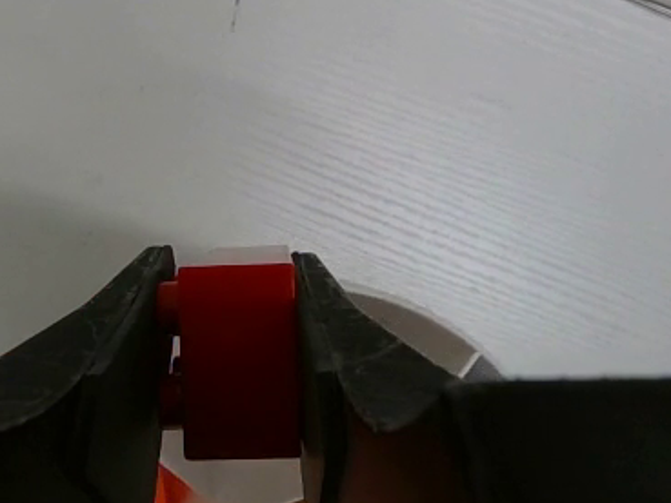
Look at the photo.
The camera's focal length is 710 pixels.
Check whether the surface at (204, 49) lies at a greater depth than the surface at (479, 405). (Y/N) Y
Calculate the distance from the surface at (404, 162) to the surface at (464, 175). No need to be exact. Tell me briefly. The real-world distance between the surface at (404, 162) and the surface at (464, 175) is approximately 3cm.
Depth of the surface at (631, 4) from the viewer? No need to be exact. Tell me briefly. Seen from the camera, the surface at (631, 4) lies at a depth of 31cm.
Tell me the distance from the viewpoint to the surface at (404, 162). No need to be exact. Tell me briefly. Looking through the camera, the surface at (404, 162) is about 29cm away.
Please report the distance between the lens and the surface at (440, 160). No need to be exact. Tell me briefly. Seen from the camera, the surface at (440, 160) lies at a depth of 29cm.
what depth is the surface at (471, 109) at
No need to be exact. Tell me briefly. From the viewpoint of this photo, the surface at (471, 109) is 30cm away.
